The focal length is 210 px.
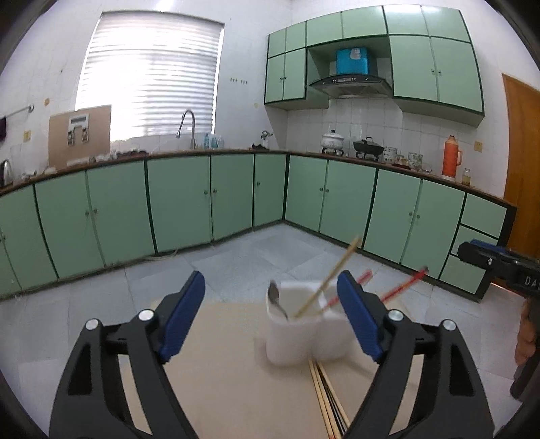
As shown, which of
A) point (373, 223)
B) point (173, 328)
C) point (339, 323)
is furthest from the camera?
point (373, 223)

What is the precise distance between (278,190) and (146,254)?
138.8cm

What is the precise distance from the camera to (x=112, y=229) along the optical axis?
3.622ft

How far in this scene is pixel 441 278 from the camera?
1.151m

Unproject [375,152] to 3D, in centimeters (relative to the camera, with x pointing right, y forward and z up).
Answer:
(92.3, 160.9, 61.5)

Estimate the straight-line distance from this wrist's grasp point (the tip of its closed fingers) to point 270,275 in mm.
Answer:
1285

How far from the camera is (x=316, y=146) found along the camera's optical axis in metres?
2.414

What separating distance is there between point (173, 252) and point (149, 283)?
418mm

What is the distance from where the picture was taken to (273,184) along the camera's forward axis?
205.2cm

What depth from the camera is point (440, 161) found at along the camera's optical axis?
4.538 ft

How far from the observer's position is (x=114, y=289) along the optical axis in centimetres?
100.7

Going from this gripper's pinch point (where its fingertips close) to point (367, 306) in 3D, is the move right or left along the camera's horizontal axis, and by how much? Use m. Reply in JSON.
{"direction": "right", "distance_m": 0.047}

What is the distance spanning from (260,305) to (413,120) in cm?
210.6

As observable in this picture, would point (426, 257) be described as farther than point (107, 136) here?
Yes

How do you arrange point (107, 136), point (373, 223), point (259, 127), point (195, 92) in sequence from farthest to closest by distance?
point (259, 127)
point (195, 92)
point (373, 223)
point (107, 136)

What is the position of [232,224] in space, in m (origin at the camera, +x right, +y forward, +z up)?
(-0.340, 1.808, -0.022)

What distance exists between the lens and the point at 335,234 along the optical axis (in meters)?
1.855

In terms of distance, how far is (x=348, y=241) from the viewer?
1.763m

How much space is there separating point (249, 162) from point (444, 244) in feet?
5.686

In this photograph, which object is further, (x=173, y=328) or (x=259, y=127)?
(x=259, y=127)

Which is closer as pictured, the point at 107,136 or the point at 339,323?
the point at 339,323

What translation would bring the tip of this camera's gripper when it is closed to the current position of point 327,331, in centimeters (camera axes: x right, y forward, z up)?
(7.9, 12.6, -12.0)

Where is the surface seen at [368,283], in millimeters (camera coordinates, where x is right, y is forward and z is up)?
(681, 1304, -430)

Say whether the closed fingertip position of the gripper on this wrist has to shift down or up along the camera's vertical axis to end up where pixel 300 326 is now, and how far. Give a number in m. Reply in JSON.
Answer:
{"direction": "down", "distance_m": 0.096}

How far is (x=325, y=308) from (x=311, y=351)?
12.4 cm

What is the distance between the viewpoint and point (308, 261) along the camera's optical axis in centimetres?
156.7

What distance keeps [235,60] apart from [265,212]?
180.0cm
